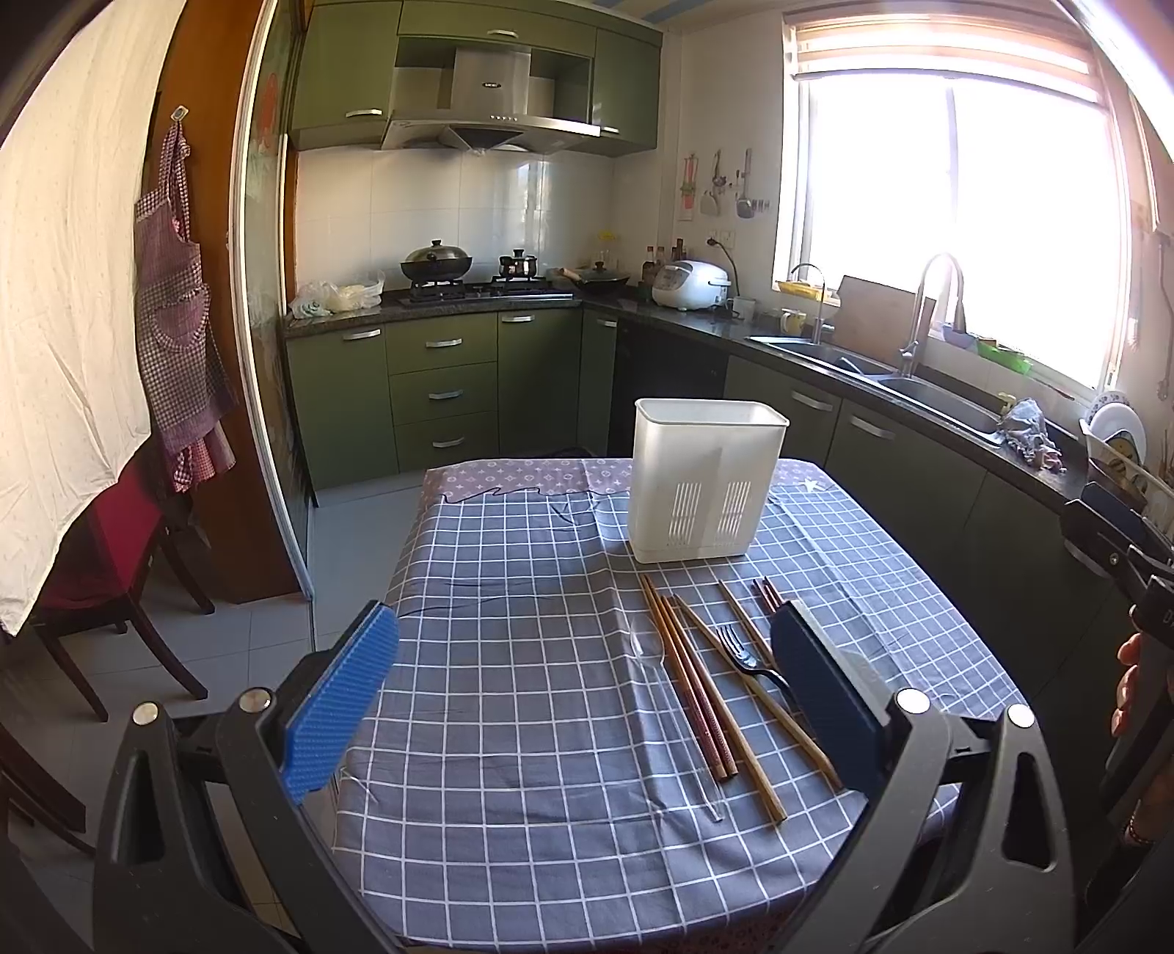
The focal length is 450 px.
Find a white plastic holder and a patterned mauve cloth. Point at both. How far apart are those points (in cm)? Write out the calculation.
White plastic holder: at (703, 459), depth ~ 39.9 cm
Patterned mauve cloth: at (527, 793), depth ~ 23.8 cm
Gap across the image ~ 26.3 cm
Depth gap = 39.9 - 23.8 = 16.1 cm
Straight-line distance = sqrt(gap across the image**2 + depth gap**2) = sqrt(26.3**2 + 16.1**2) = 30.8 cm
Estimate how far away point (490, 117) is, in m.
1.378
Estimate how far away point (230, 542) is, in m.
1.085
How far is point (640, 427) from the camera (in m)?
0.411
